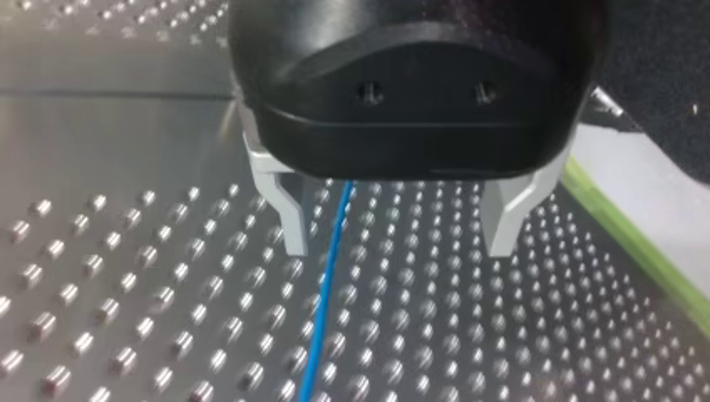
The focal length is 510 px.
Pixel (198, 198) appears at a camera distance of 23.5 centimetres.
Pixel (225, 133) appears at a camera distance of 27.5 centimetres.
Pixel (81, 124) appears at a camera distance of 23.3 centimetres.
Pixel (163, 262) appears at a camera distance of 20.4 centimetres.
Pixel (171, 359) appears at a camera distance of 18.0 centimetres.
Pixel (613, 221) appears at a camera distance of 42.4 centimetres.
